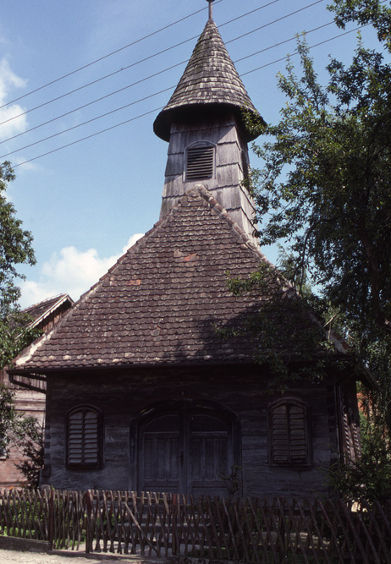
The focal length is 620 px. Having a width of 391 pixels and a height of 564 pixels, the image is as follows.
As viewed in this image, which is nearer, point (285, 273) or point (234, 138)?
point (285, 273)

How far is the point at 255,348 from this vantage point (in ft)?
40.6

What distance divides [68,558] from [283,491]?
438 centimetres

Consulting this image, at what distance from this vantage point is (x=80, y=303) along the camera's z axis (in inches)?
584

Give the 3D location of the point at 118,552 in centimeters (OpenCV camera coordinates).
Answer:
(-120, 425, 991)

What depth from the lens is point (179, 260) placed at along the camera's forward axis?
1524 centimetres

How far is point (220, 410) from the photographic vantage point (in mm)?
13194

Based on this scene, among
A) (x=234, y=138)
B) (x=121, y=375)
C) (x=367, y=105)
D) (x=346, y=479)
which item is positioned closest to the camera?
(x=346, y=479)

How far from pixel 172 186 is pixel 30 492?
11158mm

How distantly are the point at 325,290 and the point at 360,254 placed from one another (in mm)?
997

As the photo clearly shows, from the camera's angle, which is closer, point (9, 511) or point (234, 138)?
point (9, 511)

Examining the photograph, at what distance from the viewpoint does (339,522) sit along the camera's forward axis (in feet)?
27.6

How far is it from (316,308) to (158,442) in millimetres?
4550

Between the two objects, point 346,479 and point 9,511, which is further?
point 9,511

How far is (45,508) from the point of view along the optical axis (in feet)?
35.8

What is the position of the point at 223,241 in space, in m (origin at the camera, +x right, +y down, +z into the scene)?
(0.70, -1.01, 15.38)

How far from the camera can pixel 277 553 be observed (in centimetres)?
879

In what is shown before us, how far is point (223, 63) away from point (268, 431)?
538 inches

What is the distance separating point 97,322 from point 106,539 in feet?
17.3

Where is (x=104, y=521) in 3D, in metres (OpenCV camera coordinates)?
(-1.49, 3.93, 10.34)

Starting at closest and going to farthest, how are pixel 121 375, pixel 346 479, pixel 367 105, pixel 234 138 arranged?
pixel 346 479
pixel 367 105
pixel 121 375
pixel 234 138

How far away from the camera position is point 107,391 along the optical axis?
45.2 ft

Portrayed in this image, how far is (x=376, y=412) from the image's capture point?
1805 centimetres
